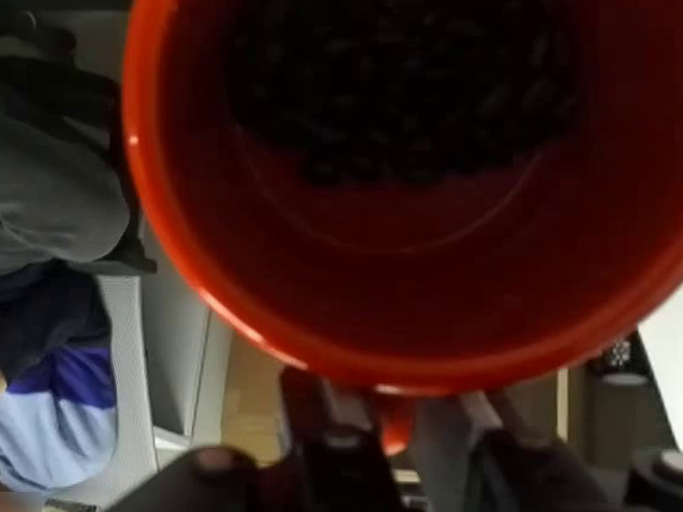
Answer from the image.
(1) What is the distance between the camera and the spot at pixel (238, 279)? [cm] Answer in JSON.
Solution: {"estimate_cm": 13.8}
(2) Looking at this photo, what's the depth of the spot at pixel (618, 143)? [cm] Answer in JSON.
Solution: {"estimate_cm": 16.6}
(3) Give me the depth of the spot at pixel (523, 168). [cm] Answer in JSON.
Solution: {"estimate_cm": 18.6}
